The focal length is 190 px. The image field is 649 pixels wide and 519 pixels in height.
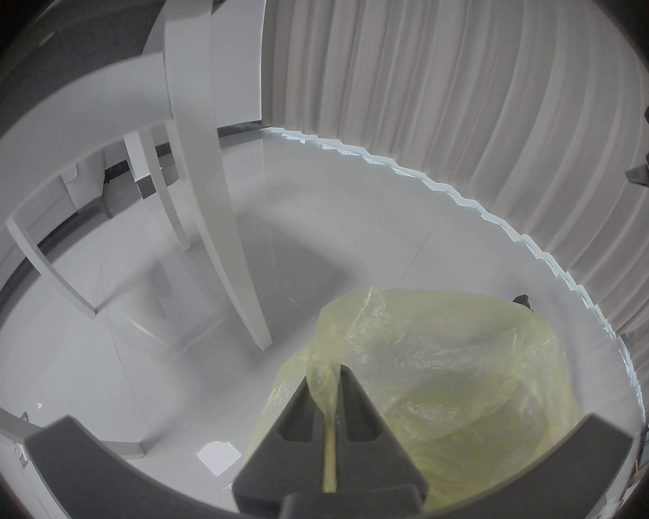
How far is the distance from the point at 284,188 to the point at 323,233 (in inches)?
12.60

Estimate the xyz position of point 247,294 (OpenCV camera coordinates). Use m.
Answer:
(-0.084, 0.038, 0.197)

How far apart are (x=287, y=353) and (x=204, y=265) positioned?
312 millimetres

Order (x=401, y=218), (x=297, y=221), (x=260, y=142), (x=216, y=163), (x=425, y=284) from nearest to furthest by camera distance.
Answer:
(x=216, y=163) < (x=425, y=284) < (x=297, y=221) < (x=401, y=218) < (x=260, y=142)

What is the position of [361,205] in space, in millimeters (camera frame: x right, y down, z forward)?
(144, -208, 716)

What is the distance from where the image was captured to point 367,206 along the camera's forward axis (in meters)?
0.717

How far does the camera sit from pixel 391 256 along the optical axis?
1.757 feet

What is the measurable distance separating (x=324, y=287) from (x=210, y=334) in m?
0.267

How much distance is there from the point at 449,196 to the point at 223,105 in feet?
6.035

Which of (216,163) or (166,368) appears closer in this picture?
(216,163)

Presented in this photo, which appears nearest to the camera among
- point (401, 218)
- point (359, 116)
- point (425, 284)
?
point (425, 284)

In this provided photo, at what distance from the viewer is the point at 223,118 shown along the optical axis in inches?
50.33

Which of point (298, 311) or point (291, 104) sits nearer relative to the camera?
point (298, 311)

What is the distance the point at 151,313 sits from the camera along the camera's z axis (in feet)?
1.071

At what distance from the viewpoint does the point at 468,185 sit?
87.0 centimetres

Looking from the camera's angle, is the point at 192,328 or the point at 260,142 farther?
the point at 260,142

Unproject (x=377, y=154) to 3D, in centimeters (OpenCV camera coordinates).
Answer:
(34.9, -69.9, 114.2)

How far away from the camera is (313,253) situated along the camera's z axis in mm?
508

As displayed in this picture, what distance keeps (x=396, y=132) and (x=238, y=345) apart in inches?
53.02

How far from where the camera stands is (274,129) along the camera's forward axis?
1.579 meters

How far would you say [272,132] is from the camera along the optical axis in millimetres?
1542

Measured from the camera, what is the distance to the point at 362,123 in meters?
1.117

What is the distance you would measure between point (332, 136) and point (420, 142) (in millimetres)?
650
